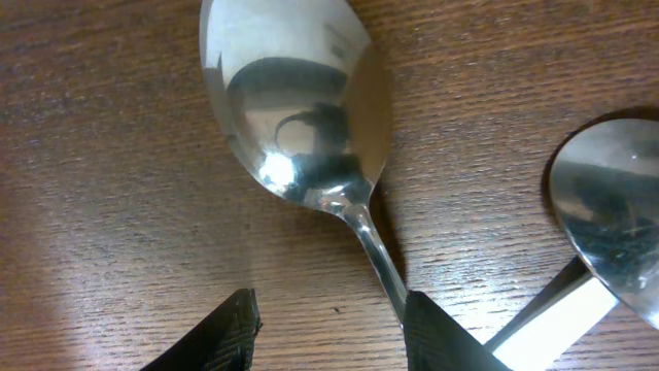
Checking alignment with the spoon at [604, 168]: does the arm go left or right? right
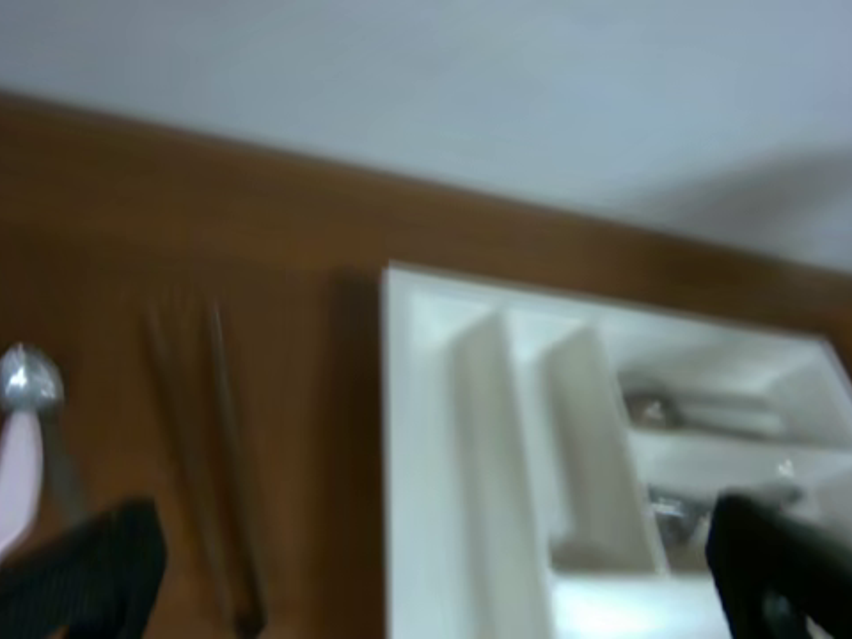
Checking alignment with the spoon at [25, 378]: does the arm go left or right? left
